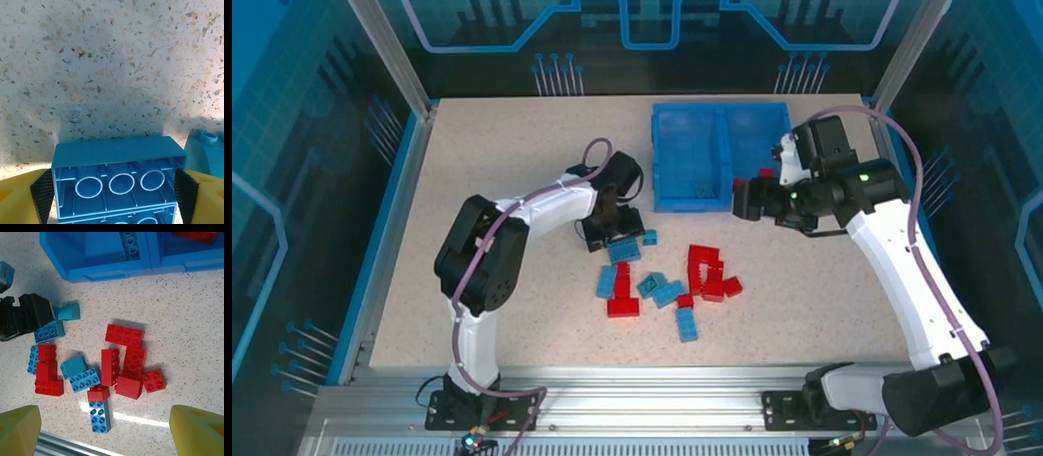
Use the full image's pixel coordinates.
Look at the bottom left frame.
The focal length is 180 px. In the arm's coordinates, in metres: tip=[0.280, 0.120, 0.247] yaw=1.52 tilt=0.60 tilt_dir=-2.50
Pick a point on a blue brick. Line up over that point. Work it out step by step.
Blue brick: at (129, 243)
Going straight down, the gripper lands at: (160, 363)
Error right in the image ~ -0.043 m
Error up in the image ~ 0.200 m
Image right, in the arm's axes = (cos(yaw), sin(yaw)) = (cos(1.52), sin(1.52)) = (0.051, 0.999)
Image up, in the arm's axes = (-sin(yaw), cos(yaw)) = (-0.999, 0.051)
Move = error right * image right + error up * image up = -0.043 * (0.051, 0.999) + 0.200 * (-0.999, 0.051) = (-0.202, -0.033) m
New position = tip + move = (0.280, 0.120) + (-0.202, -0.033) = (0.078, 0.087) m
Distance to move = sqrt((-0.202)**2 + (-0.033)**2) = 0.205 m
Lined up before moving (within 0.02 m)? 0.205 >= 0.02, so no
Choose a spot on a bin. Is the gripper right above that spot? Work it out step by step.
Bin: at (106, 272)
Going straight down, the gripper lands at: (160, 363)
Error right in the image ~ -0.074 m
Error up in the image ~ 0.148 m
Image right, in the arm's axes = (cos(yaw), sin(yaw)) = (cos(1.52), sin(1.52)) = (0.051, 0.999)
Image up, in the arm's axes = (-sin(yaw), cos(yaw)) = (-0.999, 0.051)
Move = error right * image right + error up * image up = -0.074 * (0.051, 0.999) + 0.148 * (-0.999, 0.051) = (-0.152, -0.066) m
New position = tip + move = (0.280, 0.120) + (-0.152, -0.066) = (0.128, 0.054) m
Distance to move = sqrt((-0.152)**2 + (-0.066)**2) = 0.166 m
Lined up (within 0.02 m)? 0.166 >= 0.02, so no
